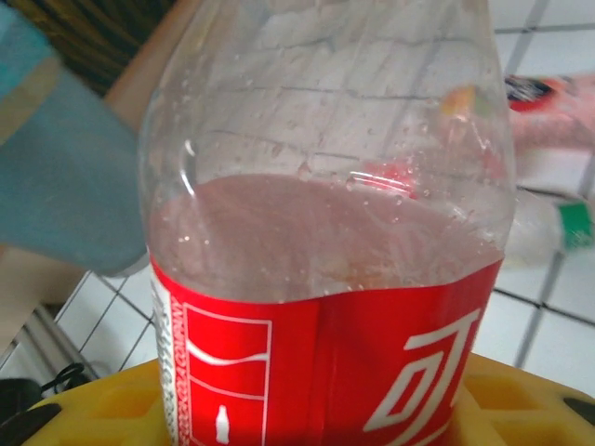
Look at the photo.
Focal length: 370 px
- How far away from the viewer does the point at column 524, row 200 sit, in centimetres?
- About 32.0 cm.
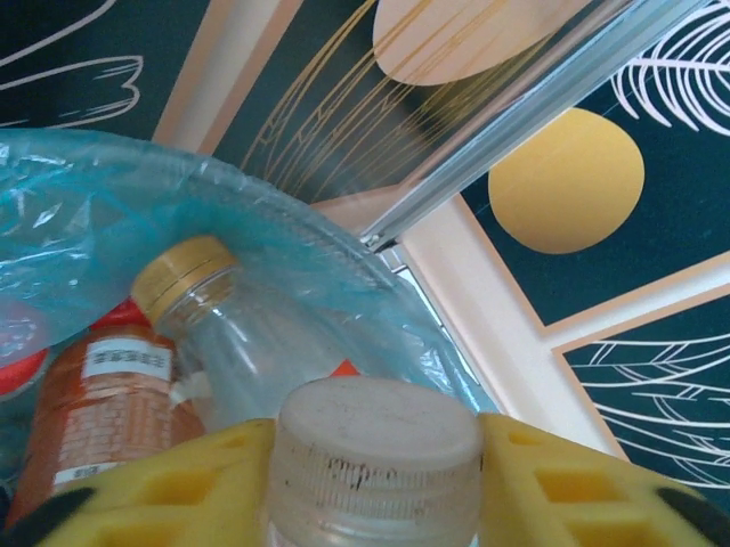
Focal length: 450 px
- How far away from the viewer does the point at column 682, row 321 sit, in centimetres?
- About 50.2 cm.
